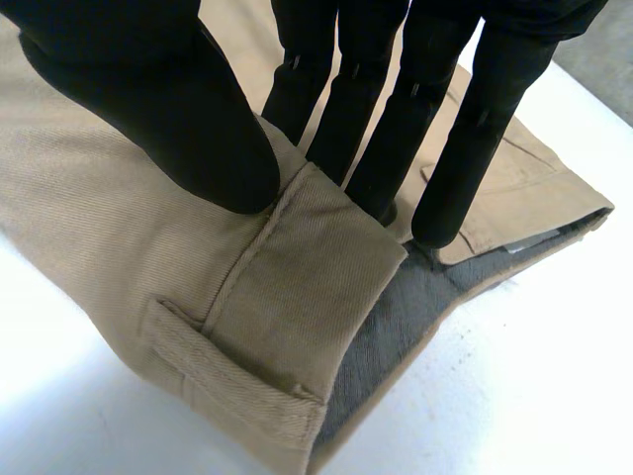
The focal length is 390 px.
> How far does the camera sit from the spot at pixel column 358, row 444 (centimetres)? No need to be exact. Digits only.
15
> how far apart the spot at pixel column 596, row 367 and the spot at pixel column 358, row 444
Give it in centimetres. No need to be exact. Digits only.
15
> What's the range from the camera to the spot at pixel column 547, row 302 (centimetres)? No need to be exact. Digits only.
22
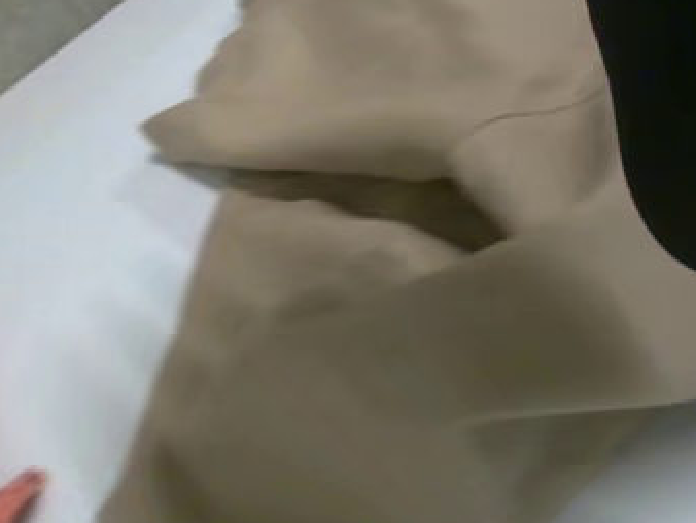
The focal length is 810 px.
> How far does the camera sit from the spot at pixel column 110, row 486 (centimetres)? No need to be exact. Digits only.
26
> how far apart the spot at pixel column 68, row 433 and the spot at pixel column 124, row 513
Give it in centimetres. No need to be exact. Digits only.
5
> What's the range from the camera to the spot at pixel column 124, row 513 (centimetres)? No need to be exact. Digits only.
24
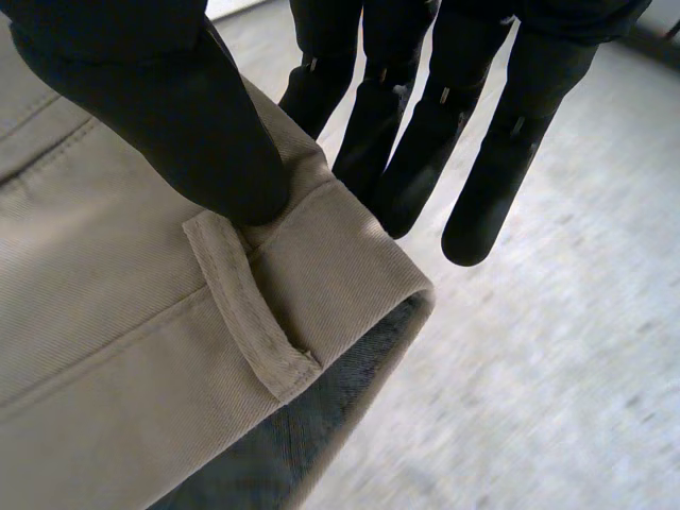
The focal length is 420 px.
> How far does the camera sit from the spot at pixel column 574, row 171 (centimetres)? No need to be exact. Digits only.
74
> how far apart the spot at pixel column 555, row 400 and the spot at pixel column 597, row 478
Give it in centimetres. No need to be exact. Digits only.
9
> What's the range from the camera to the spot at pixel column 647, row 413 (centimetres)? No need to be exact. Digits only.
53
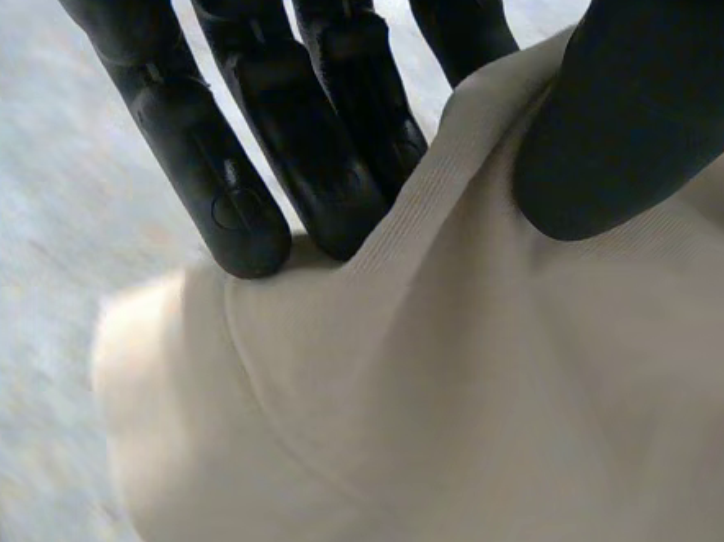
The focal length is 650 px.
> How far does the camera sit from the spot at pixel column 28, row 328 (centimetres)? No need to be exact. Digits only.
68
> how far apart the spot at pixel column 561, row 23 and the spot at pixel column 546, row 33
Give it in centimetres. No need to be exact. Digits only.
2
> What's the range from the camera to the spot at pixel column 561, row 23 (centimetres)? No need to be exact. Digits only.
71
